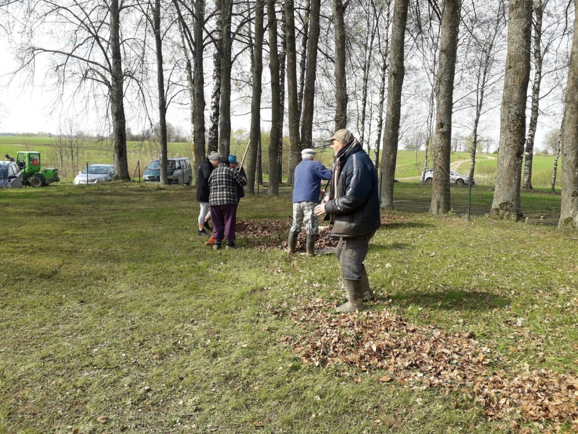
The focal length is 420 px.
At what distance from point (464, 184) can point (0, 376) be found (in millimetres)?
34556

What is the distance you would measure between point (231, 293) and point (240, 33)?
16235 mm

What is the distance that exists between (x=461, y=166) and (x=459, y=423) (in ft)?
211

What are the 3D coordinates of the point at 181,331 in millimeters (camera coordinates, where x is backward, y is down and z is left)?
(-5059, 1372, 1295)

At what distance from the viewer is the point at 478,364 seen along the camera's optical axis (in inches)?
159

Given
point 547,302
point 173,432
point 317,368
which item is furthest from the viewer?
point 547,302

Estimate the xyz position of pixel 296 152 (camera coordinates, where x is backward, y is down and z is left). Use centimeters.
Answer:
(-1553, -236, -26)

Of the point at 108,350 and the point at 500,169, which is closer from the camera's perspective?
the point at 108,350

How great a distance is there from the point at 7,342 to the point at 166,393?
2.23 m

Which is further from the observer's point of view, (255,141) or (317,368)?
(255,141)

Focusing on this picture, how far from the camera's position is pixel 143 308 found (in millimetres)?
5762

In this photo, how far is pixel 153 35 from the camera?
17281 mm

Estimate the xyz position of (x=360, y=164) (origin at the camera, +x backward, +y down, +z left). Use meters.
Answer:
(-4.62, -0.57, -0.79)

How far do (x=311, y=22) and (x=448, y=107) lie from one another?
6136mm

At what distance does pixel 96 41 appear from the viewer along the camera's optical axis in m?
20.5

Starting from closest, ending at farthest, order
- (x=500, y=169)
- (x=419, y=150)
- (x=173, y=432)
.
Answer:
(x=173, y=432)
(x=500, y=169)
(x=419, y=150)

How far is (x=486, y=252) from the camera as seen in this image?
8000 mm

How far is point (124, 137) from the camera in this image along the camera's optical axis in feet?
81.4

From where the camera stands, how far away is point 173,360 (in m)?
4.38

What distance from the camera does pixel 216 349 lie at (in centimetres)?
462

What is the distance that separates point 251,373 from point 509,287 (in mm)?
4032

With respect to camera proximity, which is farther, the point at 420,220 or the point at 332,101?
the point at 332,101

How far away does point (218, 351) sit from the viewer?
456 centimetres
